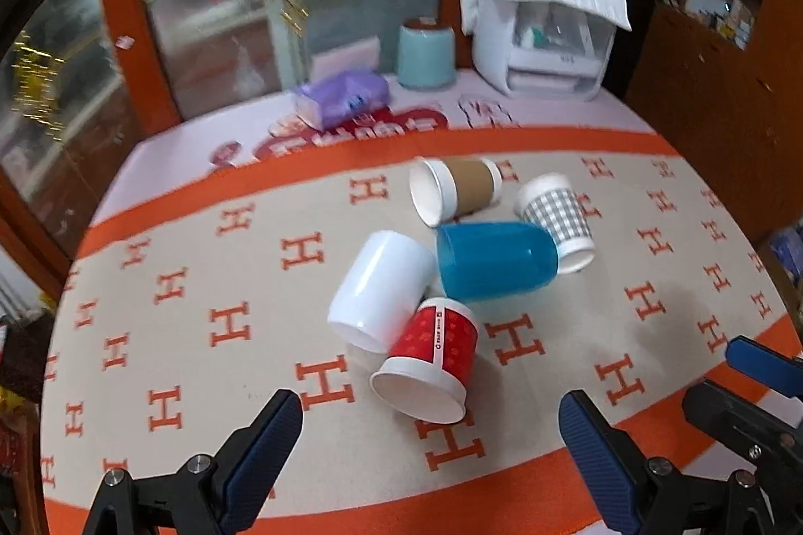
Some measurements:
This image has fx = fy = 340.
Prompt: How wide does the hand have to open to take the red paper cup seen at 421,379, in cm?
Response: approximately 5.7 cm

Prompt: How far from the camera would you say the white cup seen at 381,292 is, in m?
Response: approximately 0.262 m

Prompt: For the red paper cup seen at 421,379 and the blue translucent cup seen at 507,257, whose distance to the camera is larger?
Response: the blue translucent cup

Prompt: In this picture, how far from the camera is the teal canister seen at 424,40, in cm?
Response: approximately 46.3 cm

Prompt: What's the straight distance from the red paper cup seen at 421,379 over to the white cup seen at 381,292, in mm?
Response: approximately 82 mm

